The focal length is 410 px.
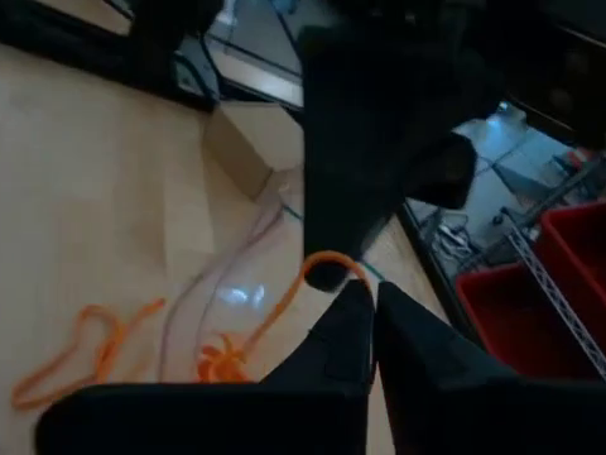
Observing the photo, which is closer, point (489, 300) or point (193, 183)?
point (193, 183)

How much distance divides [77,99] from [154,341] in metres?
0.271

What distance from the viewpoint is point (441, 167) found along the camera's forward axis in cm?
15.8

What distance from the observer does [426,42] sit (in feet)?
0.396

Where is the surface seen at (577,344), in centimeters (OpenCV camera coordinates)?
(73.3, 31.2, 104.1)

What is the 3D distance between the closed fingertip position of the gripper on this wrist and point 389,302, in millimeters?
22

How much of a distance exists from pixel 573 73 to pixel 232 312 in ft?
0.945

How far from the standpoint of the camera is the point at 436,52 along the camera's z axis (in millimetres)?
118

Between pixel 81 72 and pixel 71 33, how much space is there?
0.045 meters

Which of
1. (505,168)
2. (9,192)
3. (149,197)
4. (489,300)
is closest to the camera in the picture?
(9,192)

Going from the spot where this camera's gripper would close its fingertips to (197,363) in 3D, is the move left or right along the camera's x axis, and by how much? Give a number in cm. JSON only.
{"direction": "left", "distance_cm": 9.4}

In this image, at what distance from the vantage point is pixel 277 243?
433 mm

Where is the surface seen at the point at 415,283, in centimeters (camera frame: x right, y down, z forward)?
(14.6, 7.2, 51.9)

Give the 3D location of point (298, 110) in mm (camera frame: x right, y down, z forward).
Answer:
(-6, -180, 637)

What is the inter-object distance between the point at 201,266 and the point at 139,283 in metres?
0.056

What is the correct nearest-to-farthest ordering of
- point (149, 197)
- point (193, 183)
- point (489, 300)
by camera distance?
point (149, 197) < point (193, 183) < point (489, 300)

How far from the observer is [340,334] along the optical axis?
0.239 feet

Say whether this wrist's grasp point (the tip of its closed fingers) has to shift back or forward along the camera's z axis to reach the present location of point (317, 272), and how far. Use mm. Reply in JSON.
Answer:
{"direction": "forward", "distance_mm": 25}

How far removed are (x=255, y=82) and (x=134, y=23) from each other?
0.690ft

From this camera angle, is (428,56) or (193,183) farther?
(193,183)

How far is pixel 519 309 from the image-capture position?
4.090 feet

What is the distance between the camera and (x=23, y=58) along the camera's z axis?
420 mm

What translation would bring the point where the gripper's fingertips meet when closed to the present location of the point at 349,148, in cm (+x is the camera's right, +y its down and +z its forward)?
(-0.2, -4.5, 2.6)

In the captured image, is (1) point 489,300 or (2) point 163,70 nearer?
(2) point 163,70

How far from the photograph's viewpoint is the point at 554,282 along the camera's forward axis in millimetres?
1083

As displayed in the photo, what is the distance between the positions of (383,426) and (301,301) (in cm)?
13.2

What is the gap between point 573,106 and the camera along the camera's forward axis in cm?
14.8
